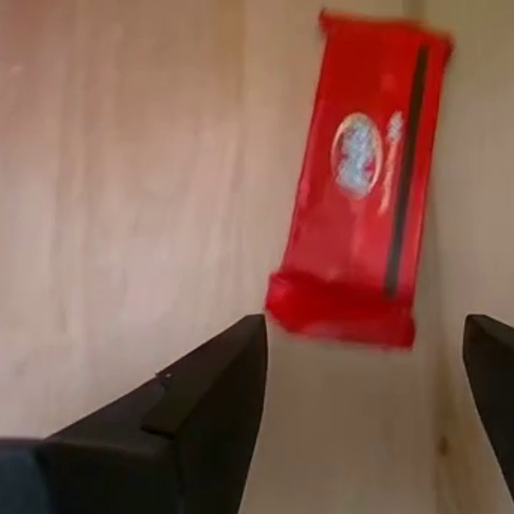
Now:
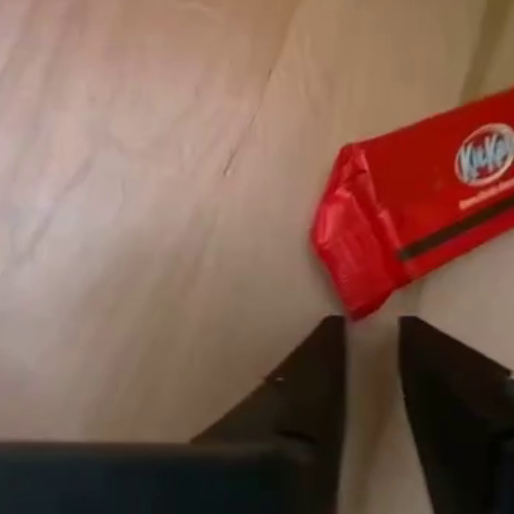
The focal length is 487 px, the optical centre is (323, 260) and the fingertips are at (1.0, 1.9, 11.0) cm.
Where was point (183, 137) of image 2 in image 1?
[197, 169]
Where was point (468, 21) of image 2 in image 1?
out of view
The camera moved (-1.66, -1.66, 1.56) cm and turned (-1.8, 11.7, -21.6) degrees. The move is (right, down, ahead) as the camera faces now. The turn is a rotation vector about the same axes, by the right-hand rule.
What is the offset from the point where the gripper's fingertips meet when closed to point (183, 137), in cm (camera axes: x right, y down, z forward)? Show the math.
In image 1: (197, 169)
Lens distortion: small
With the camera's turn undone = (197, 169) rotated by (1.8, -11.7, 21.6) degrees = (135, 84)
Parallax in y = 84 - 137 = -53 px
Pixels from centre = 84 - 260 = -176 px
Depth = (focal length · move down - pixels from centre · move ahead) / parallax = (487 · (-1.66) - (-176) · 1.56) / (-53) = (-808.42 - (-274.56)) / (-53) = -533.86 / (-53) = 10.1 cm
Right of the camera = (x - centre x) · depth / focal length = (183 - 323) · 10.1 / 487 = -2.9 cm
Down from the camera = (y - centre y) · depth / focal length = (137 - 260) · 10.1 / 487 = -2.6 cm
Offset = (right, down, depth) - fingertips = (-2.9, -2.6, 10.1) - (1.0, 1.9, 11.0) = (-3.9, -4.5, -0.9) cm
Is that point where the fingertips would close? no
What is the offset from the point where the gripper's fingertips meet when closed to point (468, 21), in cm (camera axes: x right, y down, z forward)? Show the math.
In image 1: out of view, so can't triangulate
Depth by eye ≈ 12.8 cm
Right of the camera = (x - centre x) · depth / focal length = (468 - 323) · 12.8 / 487 = 3.8 cm
Down from the camera = (y - centre y) · depth / focal length = (21 - 260) · 12.8 / 487 = -6.3 cm
Offset = (right, down, depth) - fingertips = (3.8, -6.3, 12.8) - (1.0, 1.9, 11.0) = (2.8, -8.2, 1.8) cm
Is that point where the fingertips would close? no
